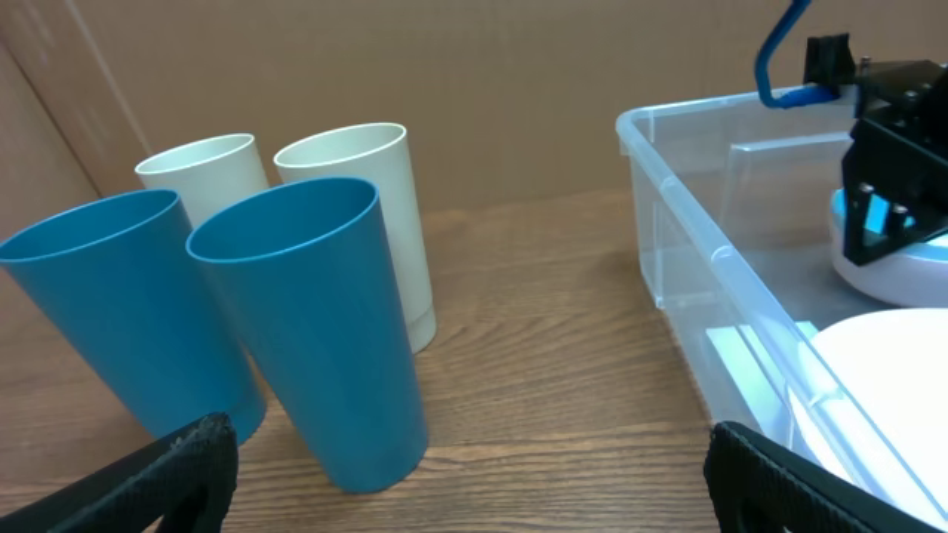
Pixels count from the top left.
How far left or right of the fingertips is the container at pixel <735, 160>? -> 20.9 centimetres right
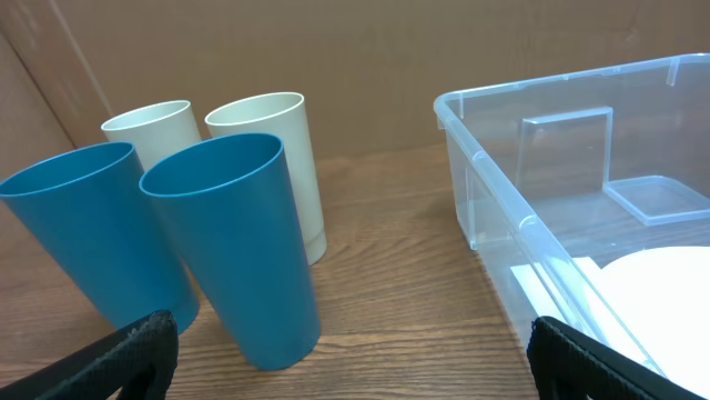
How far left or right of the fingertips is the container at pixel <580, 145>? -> 23.1 centimetres right
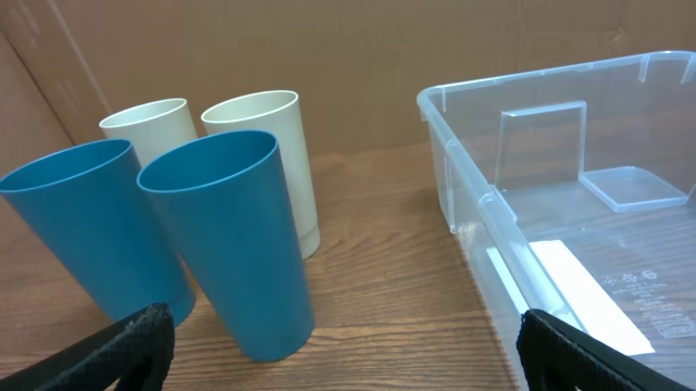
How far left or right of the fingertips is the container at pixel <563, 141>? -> 24.4 centimetres right
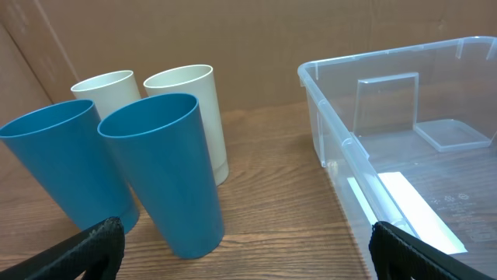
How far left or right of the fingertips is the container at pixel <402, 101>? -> 24.4 centimetres right
